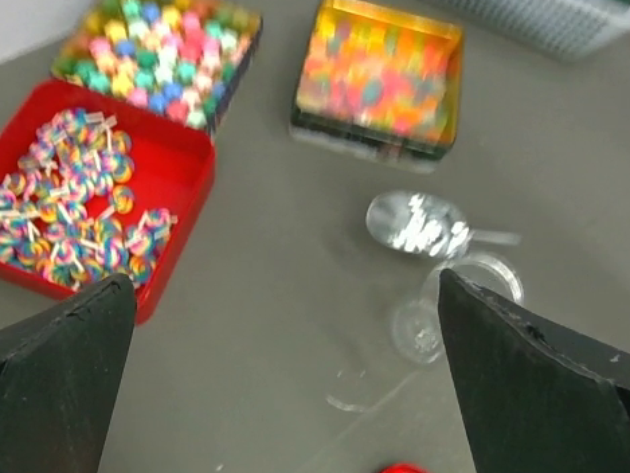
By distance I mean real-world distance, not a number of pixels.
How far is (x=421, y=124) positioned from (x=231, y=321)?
0.987ft

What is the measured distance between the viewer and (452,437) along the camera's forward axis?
480 millimetres

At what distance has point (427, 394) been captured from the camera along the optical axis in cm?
49.1

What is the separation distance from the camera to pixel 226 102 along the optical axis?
54.1 cm

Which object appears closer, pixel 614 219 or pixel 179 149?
pixel 179 149

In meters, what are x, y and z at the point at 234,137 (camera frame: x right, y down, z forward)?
(-0.087, -0.107, 0.559)

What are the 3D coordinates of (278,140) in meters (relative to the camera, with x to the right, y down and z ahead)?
(-0.040, -0.105, 0.567)

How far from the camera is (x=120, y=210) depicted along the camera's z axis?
496 mm

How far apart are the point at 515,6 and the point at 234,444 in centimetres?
58.1

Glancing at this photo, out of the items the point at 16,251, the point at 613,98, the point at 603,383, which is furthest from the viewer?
the point at 613,98

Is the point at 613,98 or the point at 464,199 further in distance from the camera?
the point at 613,98

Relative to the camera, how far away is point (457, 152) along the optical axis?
602 millimetres

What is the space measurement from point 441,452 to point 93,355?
0.423 meters

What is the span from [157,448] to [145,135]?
0.296 m

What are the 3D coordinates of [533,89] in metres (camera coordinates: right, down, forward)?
(0.270, -0.183, 0.659)

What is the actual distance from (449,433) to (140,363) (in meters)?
0.281

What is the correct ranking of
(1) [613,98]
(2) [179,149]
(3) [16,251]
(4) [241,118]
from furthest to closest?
(1) [613,98]
(4) [241,118]
(2) [179,149]
(3) [16,251]

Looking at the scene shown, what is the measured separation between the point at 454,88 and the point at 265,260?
0.950ft

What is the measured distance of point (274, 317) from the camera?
1.616 feet

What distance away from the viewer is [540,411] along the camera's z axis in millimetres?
92

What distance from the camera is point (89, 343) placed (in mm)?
113

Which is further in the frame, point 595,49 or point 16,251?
point 595,49

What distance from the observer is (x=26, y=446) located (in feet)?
0.285
